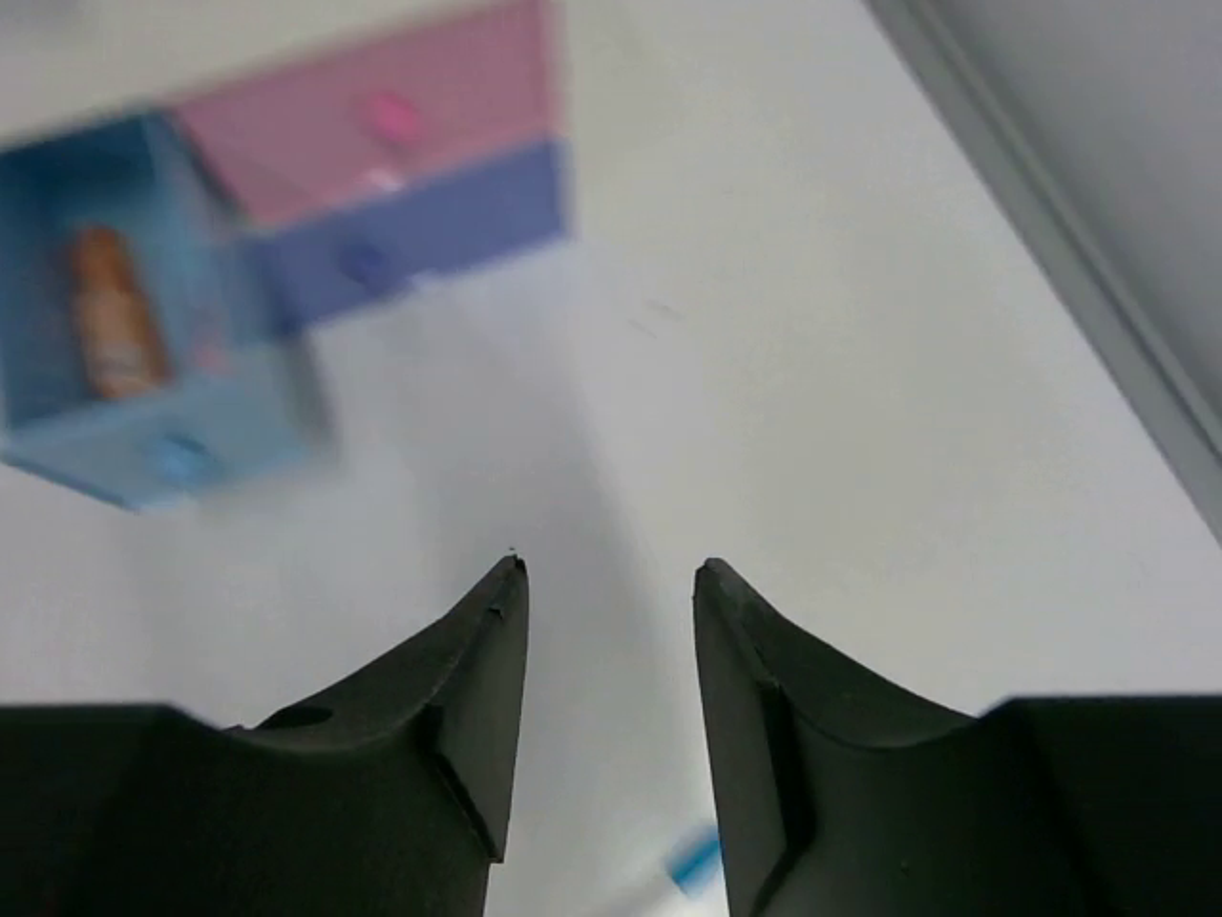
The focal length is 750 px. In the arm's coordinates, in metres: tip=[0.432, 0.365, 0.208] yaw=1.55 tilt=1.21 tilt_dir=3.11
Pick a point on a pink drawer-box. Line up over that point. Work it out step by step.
Pink drawer-box: pixel (287, 134)
Where the gripper would land: (610, 677)
Gap right in the picture: about -0.124 m
Gap up in the picture: about 0.191 m
Picture right, in the arm's axes = (cos(yaw), sin(yaw)) = (cos(1.55), sin(1.55)) = (0.021, 1.000)
Picture up, in the arm's axes = (-sin(yaw), cos(yaw)) = (-1.000, 0.021)
Move = gap right * picture right + gap up * picture up = -0.124 * (0.021, 1.000) + 0.191 * (-1.000, 0.021) = (-0.194, -0.120) m
Target = tip + move = (0.432, 0.365) + (-0.194, -0.120) = (0.238, 0.245) m
Distance to move = sqrt((-0.194)^2 + (-0.120)^2) = 0.228 m
Already lined up (within 0.02 m)? 0.228 >= 0.02, so no
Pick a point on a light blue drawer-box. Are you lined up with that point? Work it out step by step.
Light blue drawer-box: pixel (222, 425)
Where the gripper would land: (610, 677)
Gap right in the picture: about -0.126 m
Gap up in the picture: about 0.068 m
Picture right, in the arm's axes = (cos(yaw), sin(yaw)) = (cos(1.55), sin(1.55)) = (0.021, 1.000)
Picture up, in the arm's axes = (-sin(yaw), cos(yaw)) = (-1.000, 0.021)
Move = gap right * picture right + gap up * picture up = -0.126 * (0.021, 1.000) + 0.068 * (-1.000, 0.021) = (-0.071, -0.125) m
Target = tip + move = (0.432, 0.365) + (-0.071, -0.125) = (0.361, 0.240) m
Distance to move = sqrt((-0.071)^2 + (-0.125)^2) = 0.144 m
Lined up (within 0.02 m)? 0.144 >= 0.02, so no
